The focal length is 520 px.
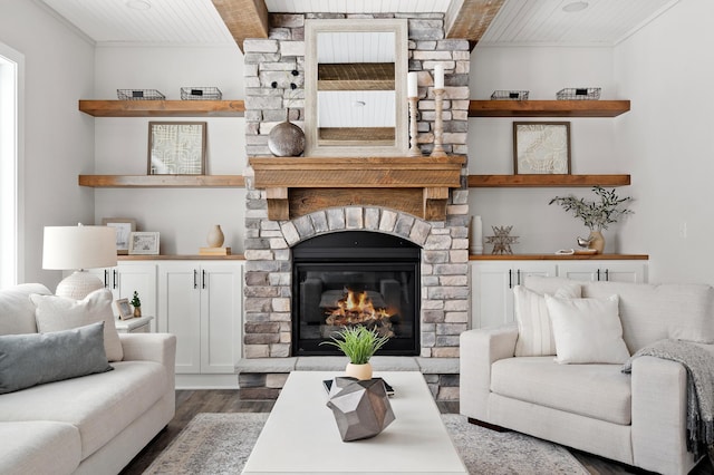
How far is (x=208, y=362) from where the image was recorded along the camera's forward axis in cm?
412

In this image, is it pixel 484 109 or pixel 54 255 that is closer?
pixel 54 255

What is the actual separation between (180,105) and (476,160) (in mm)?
2545

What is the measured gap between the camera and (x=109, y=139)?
4.54m

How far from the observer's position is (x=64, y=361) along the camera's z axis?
2482 mm

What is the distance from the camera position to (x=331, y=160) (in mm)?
3764

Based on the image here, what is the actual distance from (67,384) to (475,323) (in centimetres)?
285

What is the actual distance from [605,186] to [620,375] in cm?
227

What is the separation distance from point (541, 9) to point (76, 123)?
3.74 m

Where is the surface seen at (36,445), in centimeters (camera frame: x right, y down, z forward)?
(-111, 72, 181)

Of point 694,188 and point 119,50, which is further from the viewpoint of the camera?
point 119,50

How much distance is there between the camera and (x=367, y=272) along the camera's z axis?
4.16 metres

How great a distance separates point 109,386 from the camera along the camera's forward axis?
2439 mm

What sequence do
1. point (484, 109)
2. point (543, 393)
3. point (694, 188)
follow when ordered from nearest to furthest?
point (543, 393)
point (694, 188)
point (484, 109)

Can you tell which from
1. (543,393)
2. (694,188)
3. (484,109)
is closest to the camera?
(543,393)

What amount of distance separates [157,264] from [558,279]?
9.71 ft

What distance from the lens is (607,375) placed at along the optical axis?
2.69 metres

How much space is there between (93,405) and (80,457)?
0.22 metres

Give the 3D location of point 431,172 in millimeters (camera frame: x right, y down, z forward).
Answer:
(543, -477, 3816)

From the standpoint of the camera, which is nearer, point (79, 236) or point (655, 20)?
point (79, 236)

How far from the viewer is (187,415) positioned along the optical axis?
136 inches

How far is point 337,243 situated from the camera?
4.09 metres

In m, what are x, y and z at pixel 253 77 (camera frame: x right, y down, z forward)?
(-0.79, -1.22, 3.98)
